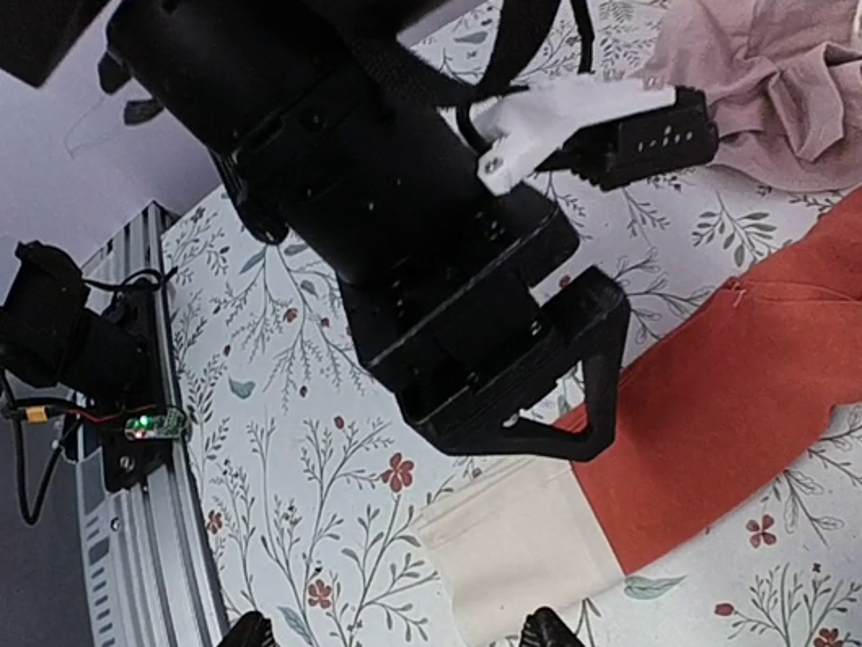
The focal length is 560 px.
As viewed from the wrist camera, by how much is the pink cloth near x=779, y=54 above or below the gripper's line? Use a full sentence.
Relative to where the jaws point in the wrist view, the pink cloth is 146 millimetres up.
If the hand keeps moving straight where it points, how far until the fingertips are level with the red fabric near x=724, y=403? Use a full sentence.
Along the tool axis, the red fabric sits beyond the tool tip by 114 millimetres.
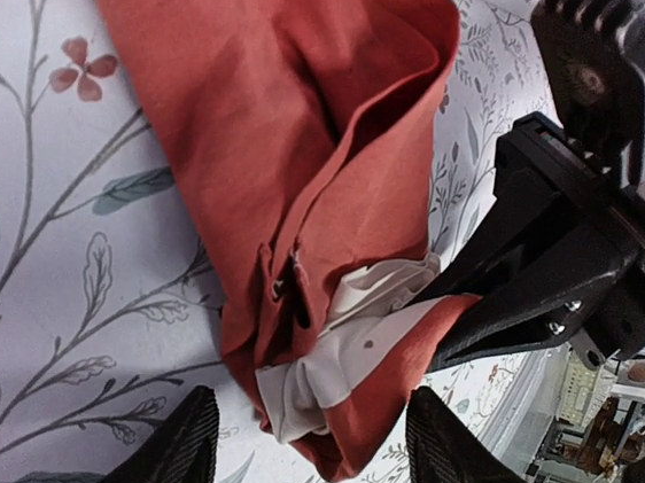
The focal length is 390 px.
As viewed from the wrist camera, by how much is the red fabric near x=287, y=61 above or below the gripper's line? Use a full sentence.
Relative to where the jaws point in the wrist view, the red fabric near x=287, y=61 is 80 millimetres up.
If the hand keeps moving straight where it points, how far until the fingertips are level with the red fabric near x=287, y=61? Use a full sentence.
Along the tool axis, the red fabric near x=287, y=61 sits beyond the tool tip by 39 millimetres.
